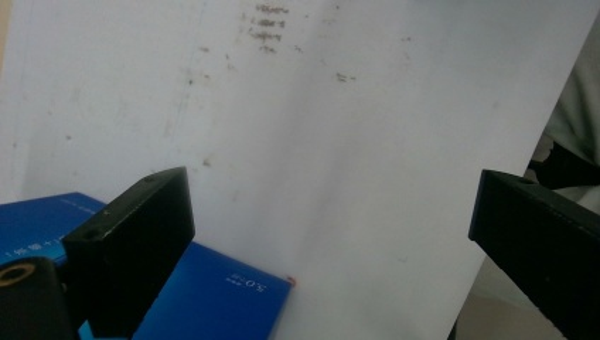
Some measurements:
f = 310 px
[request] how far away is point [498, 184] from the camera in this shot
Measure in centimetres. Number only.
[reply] 8.3
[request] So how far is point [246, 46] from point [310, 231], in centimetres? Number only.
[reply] 17.4
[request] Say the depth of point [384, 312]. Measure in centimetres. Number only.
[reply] 27.3
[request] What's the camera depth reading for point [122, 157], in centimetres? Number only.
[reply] 30.4
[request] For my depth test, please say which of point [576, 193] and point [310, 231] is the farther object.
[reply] point [576, 193]
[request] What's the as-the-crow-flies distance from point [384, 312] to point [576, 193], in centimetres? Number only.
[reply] 32.4
